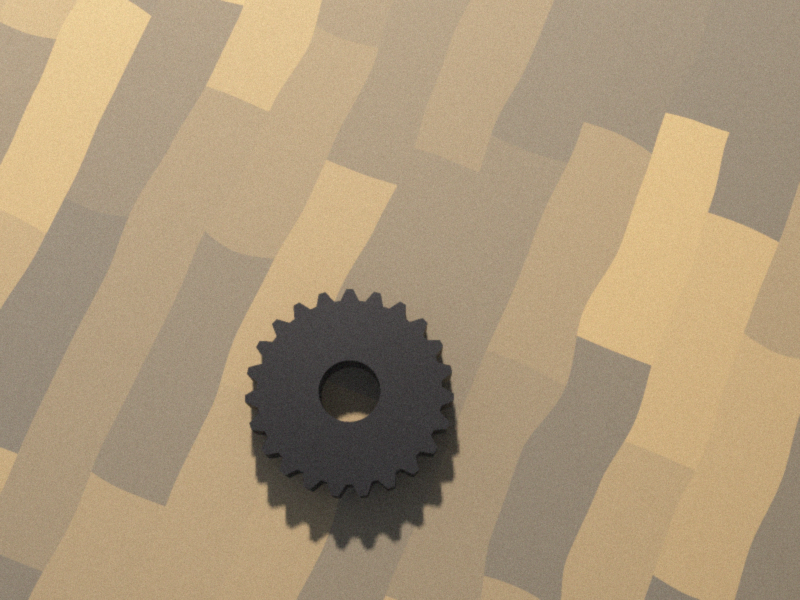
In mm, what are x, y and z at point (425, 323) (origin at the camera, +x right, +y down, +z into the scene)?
(5, 5, 250)

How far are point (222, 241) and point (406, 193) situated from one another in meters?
0.043

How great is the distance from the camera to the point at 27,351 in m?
0.259

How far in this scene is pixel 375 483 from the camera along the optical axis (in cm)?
25.1

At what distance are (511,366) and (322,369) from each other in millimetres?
42

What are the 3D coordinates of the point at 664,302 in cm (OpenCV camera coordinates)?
(5.9, 0.1, 26.1)

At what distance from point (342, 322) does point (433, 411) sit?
2.7cm

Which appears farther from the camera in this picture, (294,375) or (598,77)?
(598,77)

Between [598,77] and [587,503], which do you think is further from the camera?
[598,77]

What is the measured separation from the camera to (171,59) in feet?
0.899

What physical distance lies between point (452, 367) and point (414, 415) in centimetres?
1.7

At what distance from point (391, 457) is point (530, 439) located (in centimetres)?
3.2

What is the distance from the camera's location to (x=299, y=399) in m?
0.247

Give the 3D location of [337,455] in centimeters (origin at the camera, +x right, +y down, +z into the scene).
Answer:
(-1.3, 3.3, 24.4)

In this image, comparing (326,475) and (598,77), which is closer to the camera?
(326,475)

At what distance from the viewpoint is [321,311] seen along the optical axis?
0.251m

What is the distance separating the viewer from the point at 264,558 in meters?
0.249

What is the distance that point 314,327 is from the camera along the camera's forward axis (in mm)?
250

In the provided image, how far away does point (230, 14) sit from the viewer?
27.7 cm

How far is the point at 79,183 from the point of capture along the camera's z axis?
10.53 inches

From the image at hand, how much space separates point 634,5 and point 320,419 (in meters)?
0.124
